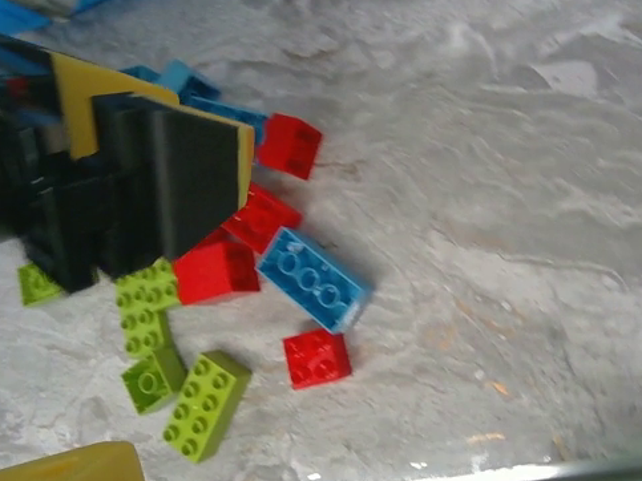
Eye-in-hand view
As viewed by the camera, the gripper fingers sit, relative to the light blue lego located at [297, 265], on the right.
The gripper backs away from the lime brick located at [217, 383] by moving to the right.
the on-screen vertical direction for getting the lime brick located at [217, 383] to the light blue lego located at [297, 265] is up
